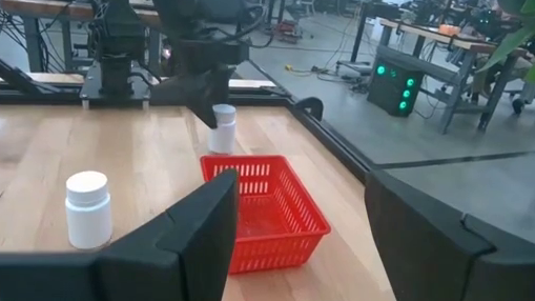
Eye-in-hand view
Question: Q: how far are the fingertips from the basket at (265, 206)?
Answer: 34.4 centimeters

